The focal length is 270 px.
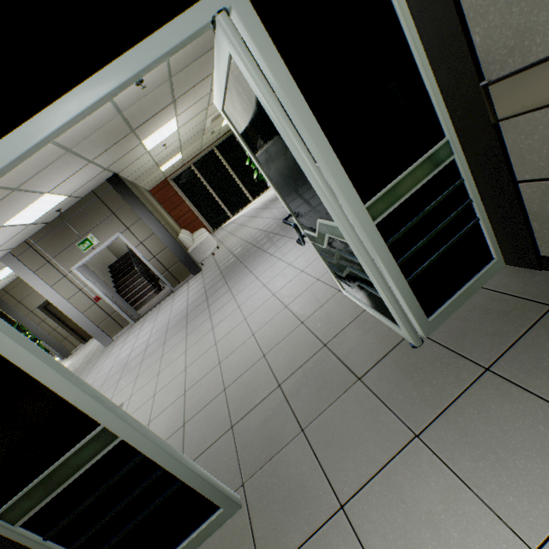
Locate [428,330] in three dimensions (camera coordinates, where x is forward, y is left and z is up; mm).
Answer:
(1762, -988, -361)

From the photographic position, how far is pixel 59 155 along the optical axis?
4.26 m

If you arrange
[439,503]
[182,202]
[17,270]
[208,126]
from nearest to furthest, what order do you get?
1. [439,503]
2. [17,270]
3. [208,126]
4. [182,202]

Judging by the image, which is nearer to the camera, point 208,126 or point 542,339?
point 542,339

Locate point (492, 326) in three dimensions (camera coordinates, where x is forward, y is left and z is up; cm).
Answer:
(157, -125, -30)

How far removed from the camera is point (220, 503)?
62.4 inches

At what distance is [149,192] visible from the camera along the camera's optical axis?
12.3 metres

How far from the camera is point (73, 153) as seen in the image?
4523 millimetres

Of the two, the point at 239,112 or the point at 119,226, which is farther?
the point at 119,226

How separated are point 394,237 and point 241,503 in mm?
1819

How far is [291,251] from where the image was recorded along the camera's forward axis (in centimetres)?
462

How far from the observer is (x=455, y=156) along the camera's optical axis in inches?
61.3

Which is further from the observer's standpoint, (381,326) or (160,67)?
(160,67)

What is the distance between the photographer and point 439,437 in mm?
1306

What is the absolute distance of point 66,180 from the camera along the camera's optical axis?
17.3ft

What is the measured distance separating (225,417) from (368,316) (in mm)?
1490

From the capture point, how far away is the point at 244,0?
1092mm

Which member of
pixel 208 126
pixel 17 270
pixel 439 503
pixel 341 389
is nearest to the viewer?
pixel 439 503

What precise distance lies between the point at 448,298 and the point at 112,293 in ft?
27.7

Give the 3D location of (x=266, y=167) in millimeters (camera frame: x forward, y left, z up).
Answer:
(2055, 61, 799)

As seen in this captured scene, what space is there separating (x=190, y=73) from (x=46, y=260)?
5731mm

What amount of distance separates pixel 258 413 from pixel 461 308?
5.37 feet

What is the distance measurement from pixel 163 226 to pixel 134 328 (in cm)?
288
